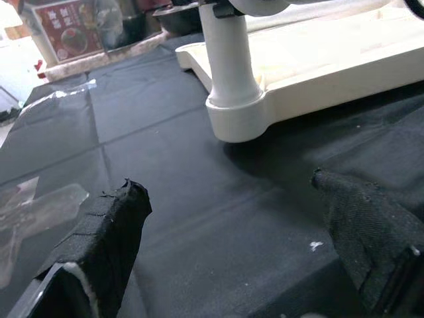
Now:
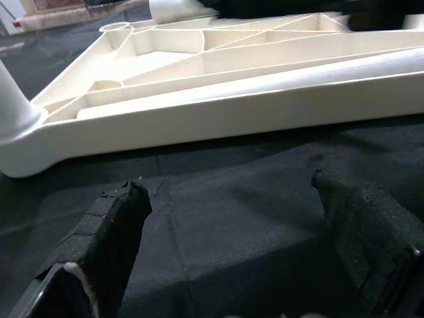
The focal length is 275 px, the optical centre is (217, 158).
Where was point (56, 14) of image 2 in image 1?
[78, 61]
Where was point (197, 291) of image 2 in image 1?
out of view
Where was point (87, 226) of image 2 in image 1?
on the gripper
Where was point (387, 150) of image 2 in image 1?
out of view
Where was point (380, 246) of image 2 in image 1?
on the gripper
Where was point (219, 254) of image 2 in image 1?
out of view
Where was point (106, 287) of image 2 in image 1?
on the gripper
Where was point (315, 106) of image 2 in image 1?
out of view
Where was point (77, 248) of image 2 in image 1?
on the gripper
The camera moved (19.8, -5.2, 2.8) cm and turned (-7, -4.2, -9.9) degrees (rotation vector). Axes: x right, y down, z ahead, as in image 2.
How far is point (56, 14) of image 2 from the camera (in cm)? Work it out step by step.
Match in image 1: (78, 61)
Lens distortion: small
Corrected for the turn = (78, 61) rotated by (7, 4.2, 9.9) degrees = (117, 3)
Disparity in x = 117 − 56 = 61 px
Pixels from centre = 117 − 217 = -100 px
Depth = (focal length × move right − pixels from centre × move ahead) ÷ disparity = (275 × 19.8 − (-100) × 2.8) ÷ 61 = (5445 − (-280)) ÷ 61 = 5725 ÷ 61 = 93.9 cm
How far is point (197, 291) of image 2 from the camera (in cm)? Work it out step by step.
Match in image 1: out of view, so can't triangulate
Estimated depth ≈ 12.7 cm
